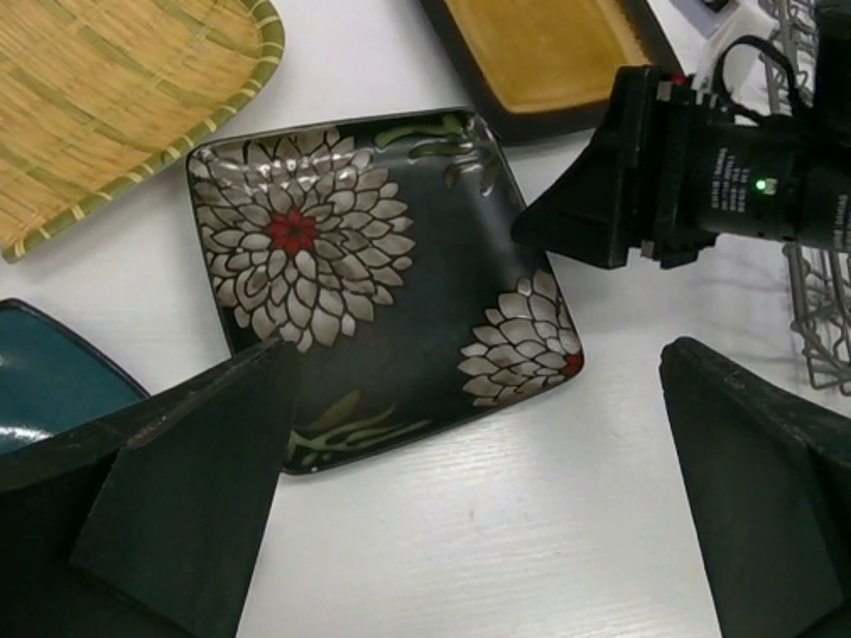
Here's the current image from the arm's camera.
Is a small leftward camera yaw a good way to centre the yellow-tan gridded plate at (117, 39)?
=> yes
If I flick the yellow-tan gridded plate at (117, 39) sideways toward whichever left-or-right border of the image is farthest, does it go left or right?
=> right
